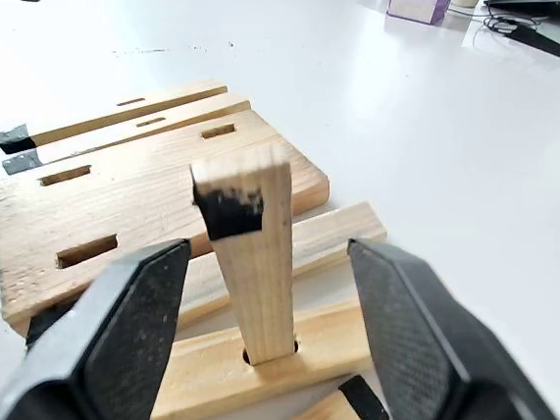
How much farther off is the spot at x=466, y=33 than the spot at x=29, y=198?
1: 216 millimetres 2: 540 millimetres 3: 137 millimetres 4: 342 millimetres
4
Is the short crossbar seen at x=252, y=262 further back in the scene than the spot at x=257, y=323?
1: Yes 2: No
2
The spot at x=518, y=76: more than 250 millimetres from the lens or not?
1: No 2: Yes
2
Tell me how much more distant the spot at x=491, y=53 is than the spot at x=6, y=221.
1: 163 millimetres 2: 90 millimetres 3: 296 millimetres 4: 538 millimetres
3
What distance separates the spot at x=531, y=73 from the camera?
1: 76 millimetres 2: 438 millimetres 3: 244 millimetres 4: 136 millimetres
2
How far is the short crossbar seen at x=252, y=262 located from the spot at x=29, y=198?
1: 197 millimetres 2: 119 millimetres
1
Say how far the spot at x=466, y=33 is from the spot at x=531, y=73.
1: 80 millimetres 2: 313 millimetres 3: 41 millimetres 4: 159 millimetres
4
